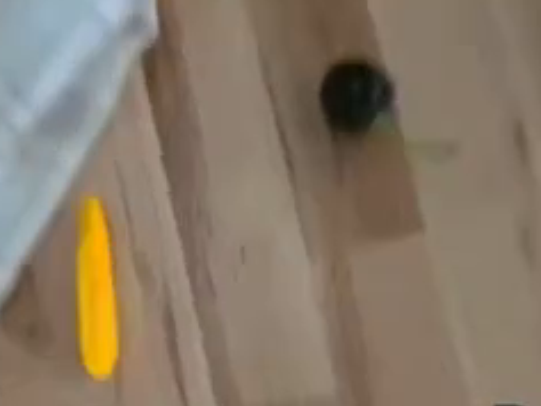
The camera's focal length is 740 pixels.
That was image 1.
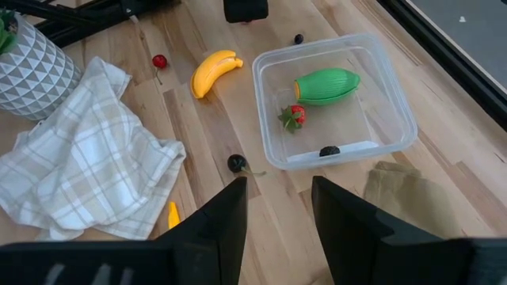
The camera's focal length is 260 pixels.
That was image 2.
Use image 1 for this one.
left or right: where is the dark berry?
Right
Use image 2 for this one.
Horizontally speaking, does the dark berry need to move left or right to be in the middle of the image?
Left
